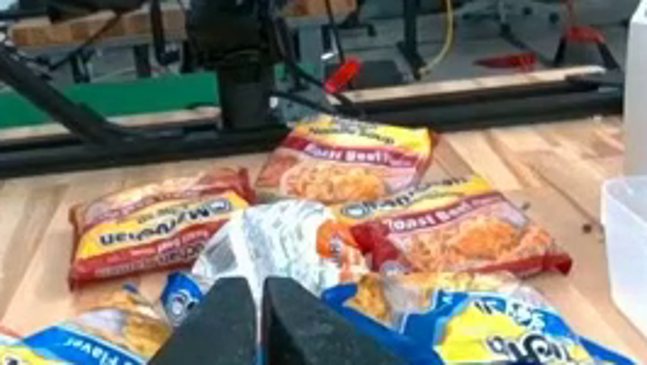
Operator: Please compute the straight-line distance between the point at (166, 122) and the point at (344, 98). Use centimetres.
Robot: 18.3 cm
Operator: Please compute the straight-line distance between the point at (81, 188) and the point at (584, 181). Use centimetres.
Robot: 42.1 cm
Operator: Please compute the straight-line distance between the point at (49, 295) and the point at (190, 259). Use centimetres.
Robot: 9.8 cm
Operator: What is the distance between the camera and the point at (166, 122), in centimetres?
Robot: 80.8 cm
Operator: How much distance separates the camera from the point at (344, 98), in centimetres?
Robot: 79.1 cm
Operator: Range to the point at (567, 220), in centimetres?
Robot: 57.9 cm
